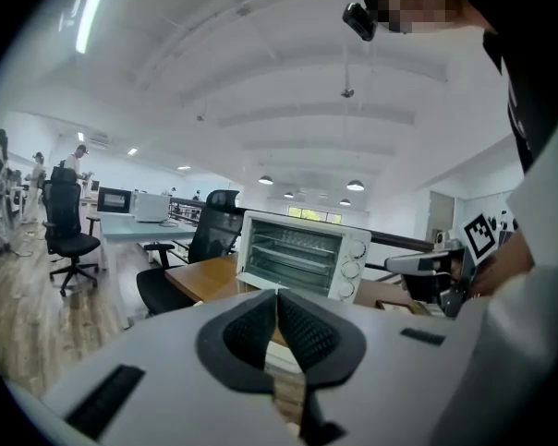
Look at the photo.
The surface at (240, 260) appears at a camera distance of 49cm.
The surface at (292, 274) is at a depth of 52cm.
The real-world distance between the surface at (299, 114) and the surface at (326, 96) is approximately 83cm.
